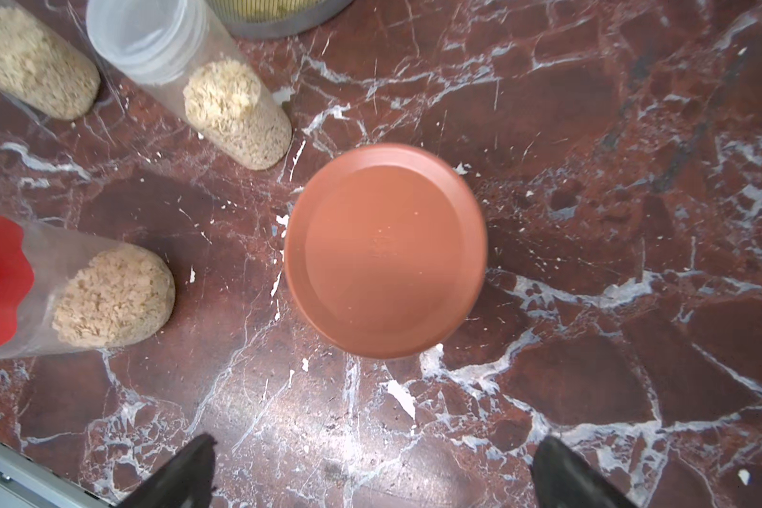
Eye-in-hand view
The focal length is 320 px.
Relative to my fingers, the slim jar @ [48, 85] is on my left.
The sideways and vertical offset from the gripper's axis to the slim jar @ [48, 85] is 272 millimeters to the left and 95 millimeters up.
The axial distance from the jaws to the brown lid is 57 millimeters.
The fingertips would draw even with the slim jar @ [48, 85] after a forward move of 236 millimeters.
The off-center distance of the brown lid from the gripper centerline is 5 millimeters to the right.
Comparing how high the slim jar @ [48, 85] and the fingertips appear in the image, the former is higher.
